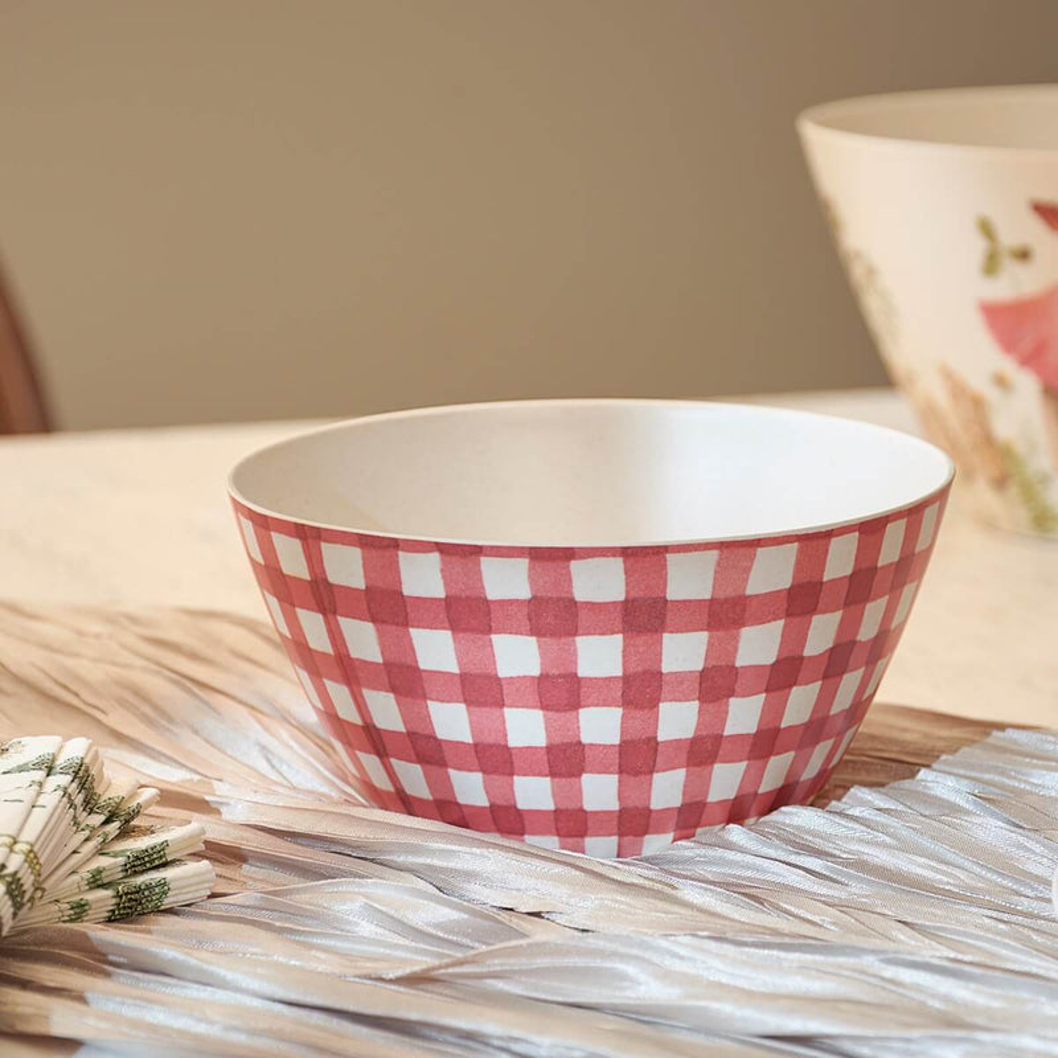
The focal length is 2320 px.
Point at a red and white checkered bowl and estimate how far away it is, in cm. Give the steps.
Position in the image: (590, 602)
Endpoints: (267, 607), (913, 597)
Apparent span = sqrt((913 - 267)**2 + (607 - 597)**2) = 646 px
Actual span ~ 12.5 cm
Distance = focal length * actual span / apparent span = 2320 * 12.5 / 646 = 44.9 cm
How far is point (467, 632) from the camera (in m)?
0.433
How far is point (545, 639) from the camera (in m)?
0.430
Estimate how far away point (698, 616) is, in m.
0.430
